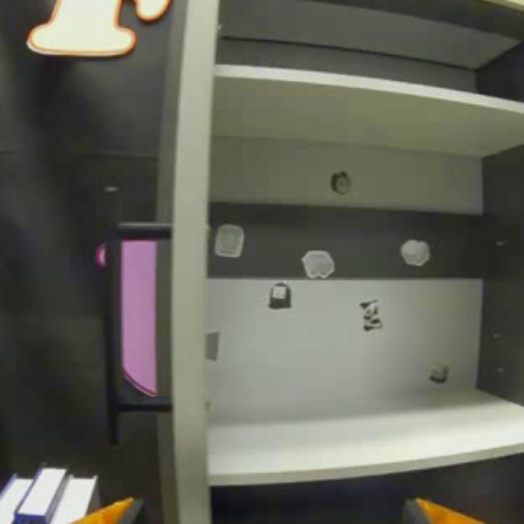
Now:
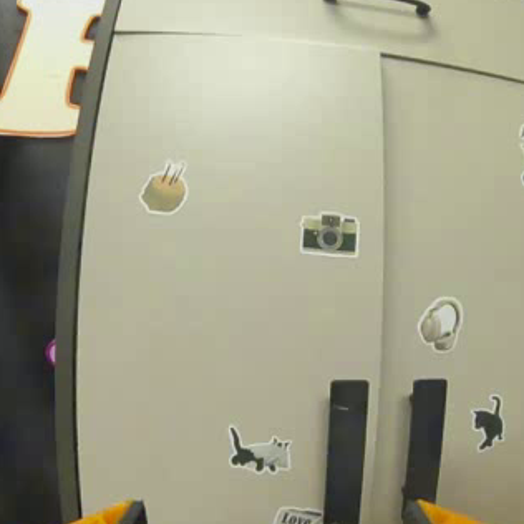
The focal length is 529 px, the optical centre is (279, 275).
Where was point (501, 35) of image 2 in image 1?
out of view
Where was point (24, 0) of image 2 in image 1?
out of view
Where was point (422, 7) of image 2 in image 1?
out of view
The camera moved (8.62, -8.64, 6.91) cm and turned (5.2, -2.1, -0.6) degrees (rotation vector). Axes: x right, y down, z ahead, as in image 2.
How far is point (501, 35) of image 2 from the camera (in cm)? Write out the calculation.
Same point in image 1: out of view, so can't triangulate
Depth by eye: about 48.1 cm
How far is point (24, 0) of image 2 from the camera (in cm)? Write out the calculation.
Same point in image 1: out of view, so can't triangulate
Depth by eye: about 69.7 cm
